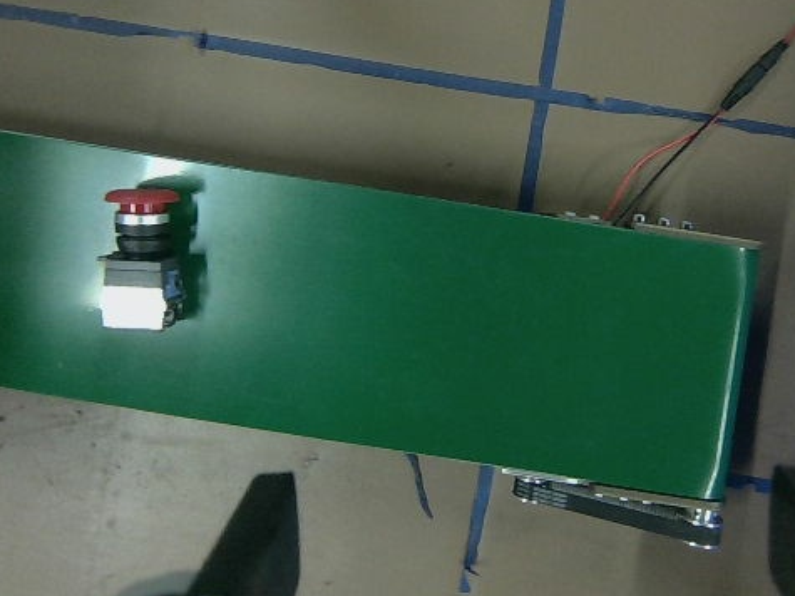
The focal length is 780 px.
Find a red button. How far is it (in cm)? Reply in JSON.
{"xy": [136, 200], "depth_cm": 43.7}
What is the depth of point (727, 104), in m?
0.524
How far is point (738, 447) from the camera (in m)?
0.525
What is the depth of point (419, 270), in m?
0.456
